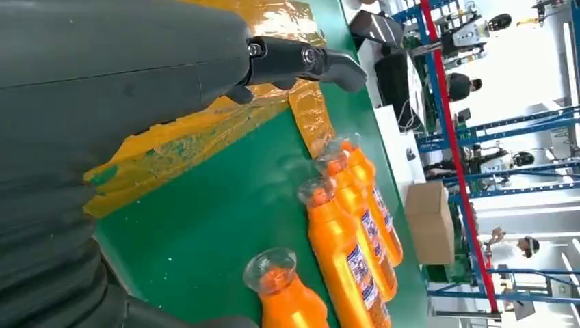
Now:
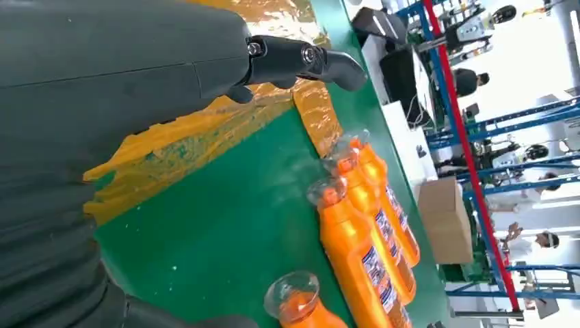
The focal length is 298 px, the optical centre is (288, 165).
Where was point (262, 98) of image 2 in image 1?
[258, 99]
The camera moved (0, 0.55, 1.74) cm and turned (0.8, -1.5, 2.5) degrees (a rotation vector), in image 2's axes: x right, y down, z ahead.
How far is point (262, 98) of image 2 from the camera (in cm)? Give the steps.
In image 1: (258, 99)
Lens distortion: small
Corrected for the turn = (258, 99) rotated by (-0.8, 1.5, -2.5) degrees = (263, 105)
Disparity in y = 105 - 98 = 7 px, too small to triangulate
Depth by eye ~ 40.4 cm
